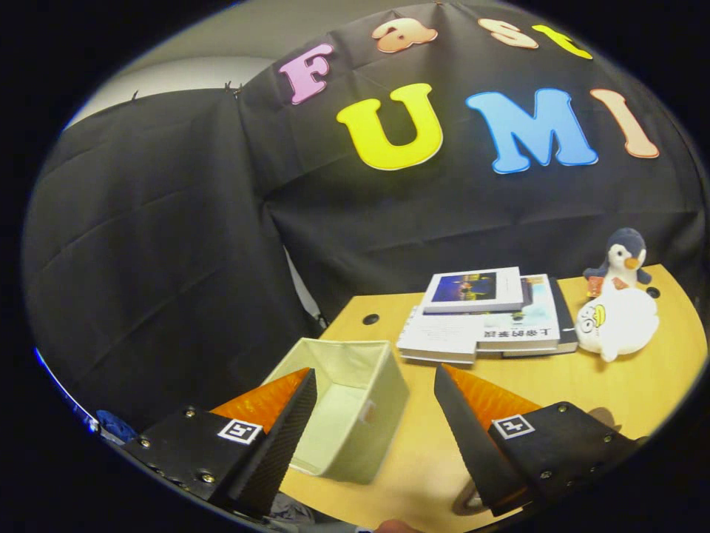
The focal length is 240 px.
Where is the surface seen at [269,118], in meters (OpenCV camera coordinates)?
(-0.373, -0.711, 0.786)

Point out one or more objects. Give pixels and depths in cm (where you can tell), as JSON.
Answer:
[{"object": "table", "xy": [560, 392], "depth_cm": 23.9}, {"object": "cream box", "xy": [368, 414], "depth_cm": 26.1}, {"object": "penguin toy", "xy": [620, 296]}]

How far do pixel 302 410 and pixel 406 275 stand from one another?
2.496ft

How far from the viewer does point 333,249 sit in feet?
3.043

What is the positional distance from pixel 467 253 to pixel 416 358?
0.428 metres

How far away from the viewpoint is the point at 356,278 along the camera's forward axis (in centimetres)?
92.8

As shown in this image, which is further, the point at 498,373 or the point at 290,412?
the point at 498,373

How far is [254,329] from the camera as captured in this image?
35.61 inches

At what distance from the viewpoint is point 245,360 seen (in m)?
0.845

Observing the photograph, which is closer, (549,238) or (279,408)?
(279,408)

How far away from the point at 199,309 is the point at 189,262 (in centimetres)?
18.8

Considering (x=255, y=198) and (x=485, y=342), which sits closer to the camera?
(x=485, y=342)

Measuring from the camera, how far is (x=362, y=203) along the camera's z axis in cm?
79.2

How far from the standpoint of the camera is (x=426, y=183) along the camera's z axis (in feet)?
2.194

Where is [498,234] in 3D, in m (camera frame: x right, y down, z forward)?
(0.424, -0.115, 0.627)

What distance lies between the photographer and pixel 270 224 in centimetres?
100.8

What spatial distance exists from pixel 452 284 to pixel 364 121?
2.071 feet

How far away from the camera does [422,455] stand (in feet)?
0.842
